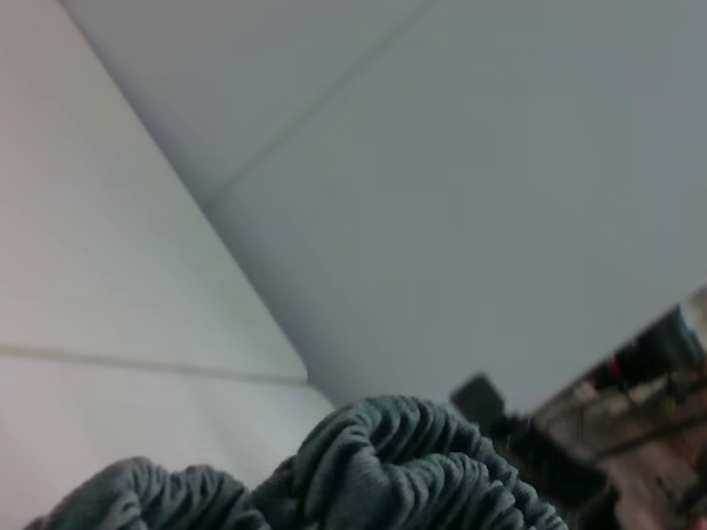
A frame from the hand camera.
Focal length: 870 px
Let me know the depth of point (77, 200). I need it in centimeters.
65 centimeters
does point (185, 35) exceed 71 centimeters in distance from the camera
yes
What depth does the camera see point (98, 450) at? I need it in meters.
0.45 meters
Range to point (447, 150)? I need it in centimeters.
81 centimeters
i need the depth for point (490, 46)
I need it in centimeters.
81 centimeters
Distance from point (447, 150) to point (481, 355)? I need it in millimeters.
191 millimeters
